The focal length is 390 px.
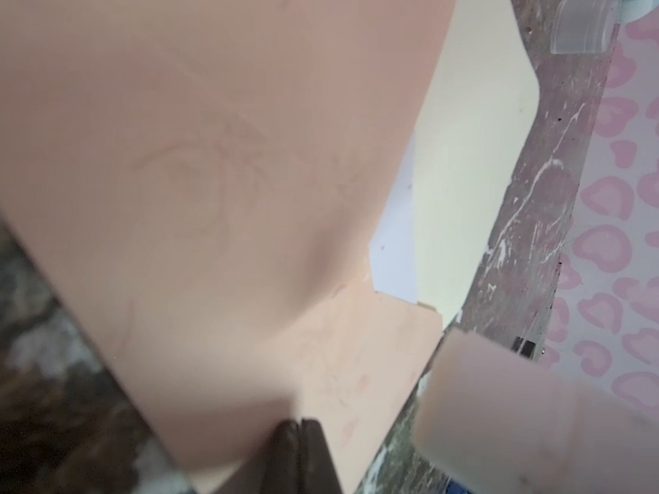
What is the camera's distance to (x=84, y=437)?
2.16 inches

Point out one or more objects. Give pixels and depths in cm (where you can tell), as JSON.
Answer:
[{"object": "clear cap", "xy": [585, 26]}, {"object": "letter", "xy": [397, 242], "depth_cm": 12.0}, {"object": "pale glue stick", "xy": [509, 414], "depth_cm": 6.4}]

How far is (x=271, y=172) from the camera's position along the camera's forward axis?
0.068m

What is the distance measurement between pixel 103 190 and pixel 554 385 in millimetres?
71

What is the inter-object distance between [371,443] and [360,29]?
0.424 ft

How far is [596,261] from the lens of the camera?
0.657 m

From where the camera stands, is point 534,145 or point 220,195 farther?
point 534,145

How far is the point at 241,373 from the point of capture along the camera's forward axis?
77mm

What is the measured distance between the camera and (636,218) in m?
0.610

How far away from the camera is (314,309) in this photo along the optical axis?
3.61 inches

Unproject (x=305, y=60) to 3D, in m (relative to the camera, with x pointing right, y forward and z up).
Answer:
(-0.004, 0.066, 0.030)

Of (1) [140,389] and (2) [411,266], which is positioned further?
(2) [411,266]

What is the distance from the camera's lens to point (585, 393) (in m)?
0.065

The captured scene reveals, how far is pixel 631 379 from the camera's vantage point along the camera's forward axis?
0.684 m

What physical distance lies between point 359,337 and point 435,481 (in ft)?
0.671

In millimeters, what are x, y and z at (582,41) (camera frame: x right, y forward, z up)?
(134, 216, 104)

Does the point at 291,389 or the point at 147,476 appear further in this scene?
the point at 291,389

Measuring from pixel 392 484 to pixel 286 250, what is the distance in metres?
0.156
